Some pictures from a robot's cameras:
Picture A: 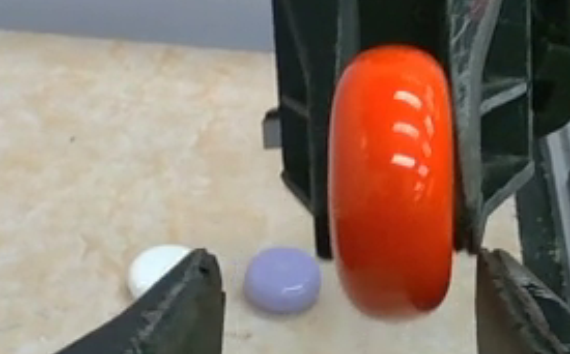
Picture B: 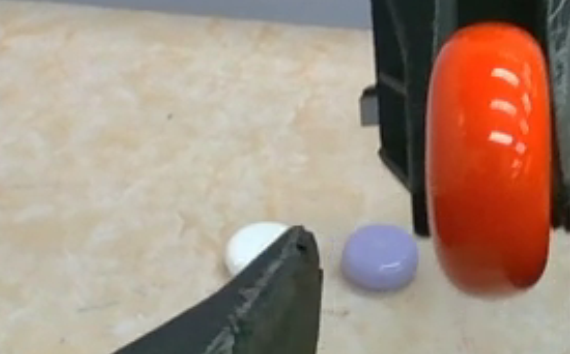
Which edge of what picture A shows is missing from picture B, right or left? right
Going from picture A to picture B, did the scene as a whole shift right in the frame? yes
